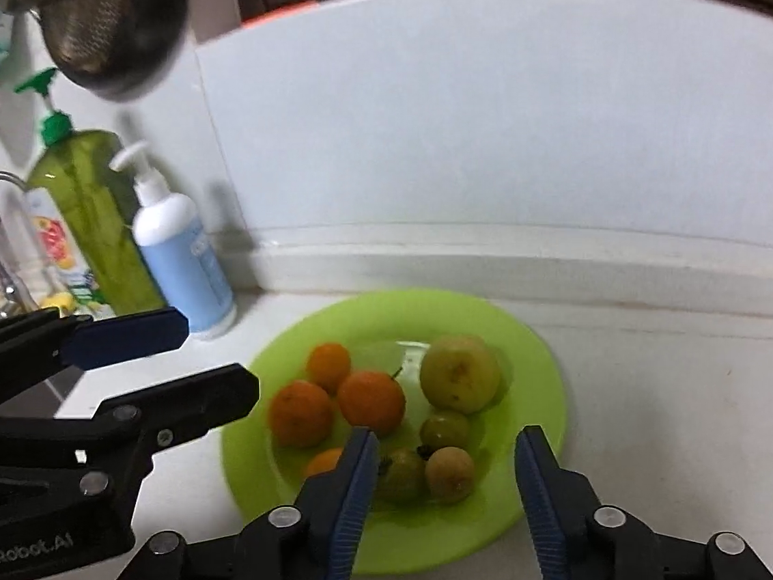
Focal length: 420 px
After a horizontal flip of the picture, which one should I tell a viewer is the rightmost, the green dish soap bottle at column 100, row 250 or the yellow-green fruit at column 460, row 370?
the green dish soap bottle

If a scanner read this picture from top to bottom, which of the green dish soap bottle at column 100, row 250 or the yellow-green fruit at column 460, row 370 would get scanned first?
the green dish soap bottle

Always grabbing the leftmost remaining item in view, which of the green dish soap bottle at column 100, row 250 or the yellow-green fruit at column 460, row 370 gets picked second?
the yellow-green fruit

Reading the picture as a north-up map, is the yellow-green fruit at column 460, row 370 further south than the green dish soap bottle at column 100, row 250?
yes

